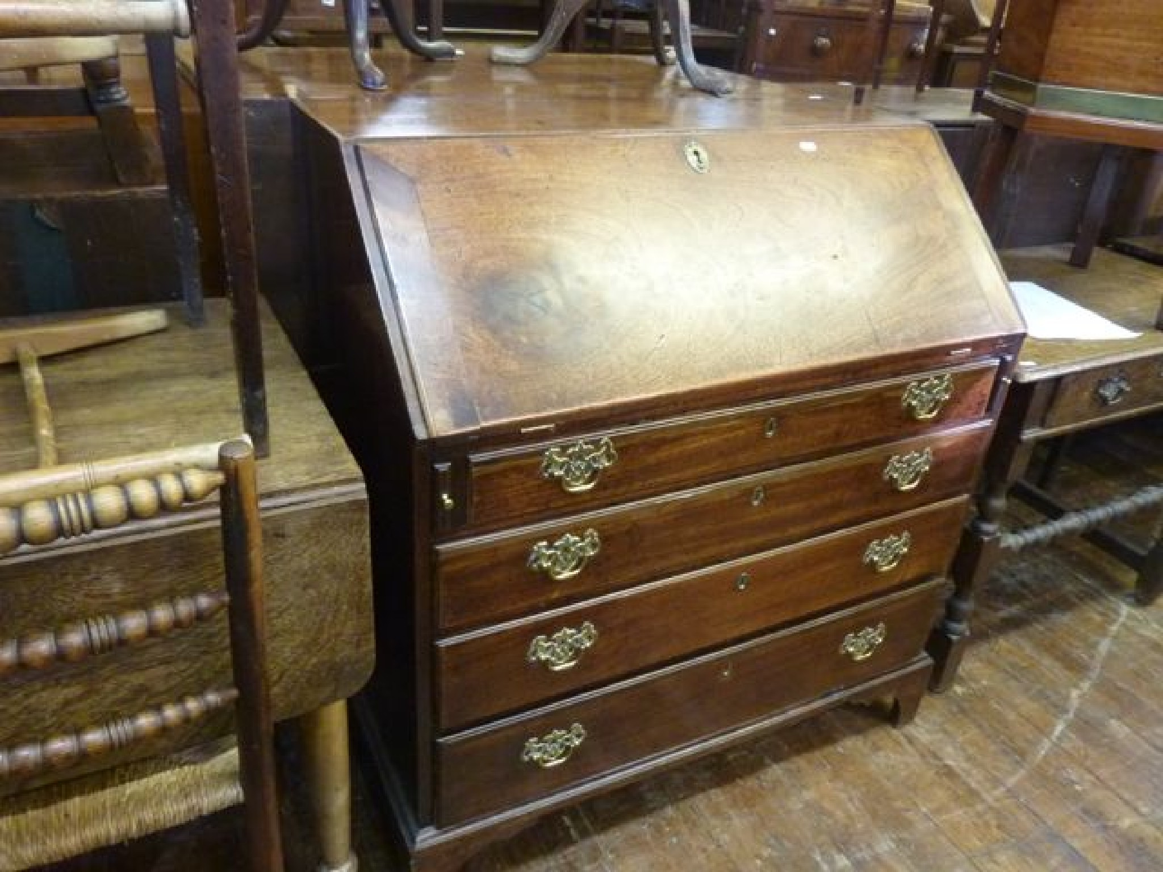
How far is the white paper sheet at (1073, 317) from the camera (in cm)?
183.4
